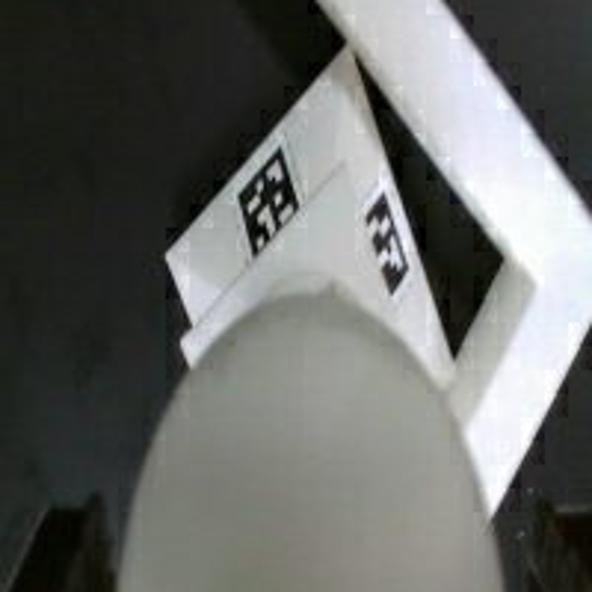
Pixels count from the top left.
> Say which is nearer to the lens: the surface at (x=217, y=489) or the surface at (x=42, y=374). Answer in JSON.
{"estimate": "surface at (x=217, y=489)"}
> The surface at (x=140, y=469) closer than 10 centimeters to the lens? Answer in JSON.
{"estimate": false}
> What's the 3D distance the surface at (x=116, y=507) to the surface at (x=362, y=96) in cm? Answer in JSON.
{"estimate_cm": 14.7}
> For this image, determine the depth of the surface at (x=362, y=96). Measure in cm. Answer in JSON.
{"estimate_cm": 17.3}
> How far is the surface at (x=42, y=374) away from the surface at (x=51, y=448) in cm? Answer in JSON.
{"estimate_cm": 2.0}
